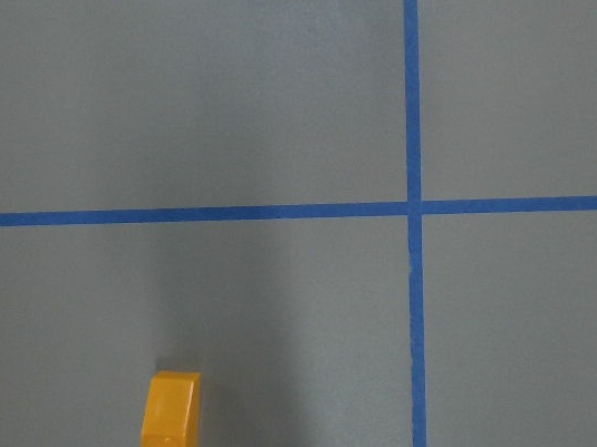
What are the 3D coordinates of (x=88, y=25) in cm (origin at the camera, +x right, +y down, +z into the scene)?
(-15.5, -14.7, 37.8)

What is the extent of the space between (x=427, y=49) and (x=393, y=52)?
24mm

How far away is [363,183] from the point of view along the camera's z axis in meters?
0.372

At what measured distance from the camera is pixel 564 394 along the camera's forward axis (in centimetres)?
36.8

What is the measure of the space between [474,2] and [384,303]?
0.224m

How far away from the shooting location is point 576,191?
365mm

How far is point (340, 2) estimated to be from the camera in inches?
14.56

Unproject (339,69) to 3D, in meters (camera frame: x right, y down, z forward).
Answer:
(0.030, -0.111, 0.371)

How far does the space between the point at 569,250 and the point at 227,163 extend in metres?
0.252

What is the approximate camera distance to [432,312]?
371 millimetres

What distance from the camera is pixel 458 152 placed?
368 mm

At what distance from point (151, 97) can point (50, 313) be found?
0.178 m

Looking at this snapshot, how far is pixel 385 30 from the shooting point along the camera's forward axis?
369mm

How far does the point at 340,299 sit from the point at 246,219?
9.0 centimetres

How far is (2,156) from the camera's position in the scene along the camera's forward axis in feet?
1.257

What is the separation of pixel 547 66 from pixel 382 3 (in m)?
0.124

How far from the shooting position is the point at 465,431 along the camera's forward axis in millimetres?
372

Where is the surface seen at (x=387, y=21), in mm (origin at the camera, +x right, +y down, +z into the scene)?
(64, -144, 369)
